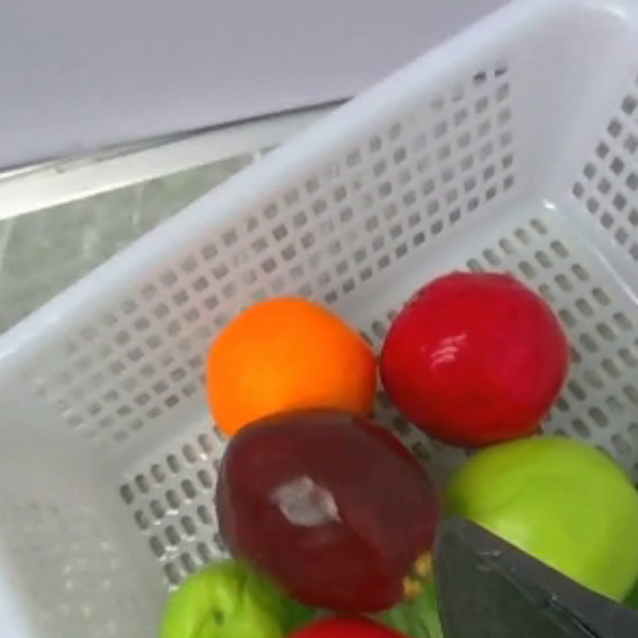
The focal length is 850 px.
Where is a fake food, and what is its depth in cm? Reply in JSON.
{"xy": [365, 547], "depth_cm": 28.7}
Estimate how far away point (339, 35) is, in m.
0.440
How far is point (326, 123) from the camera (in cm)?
34.6
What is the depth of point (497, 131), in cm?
37.8
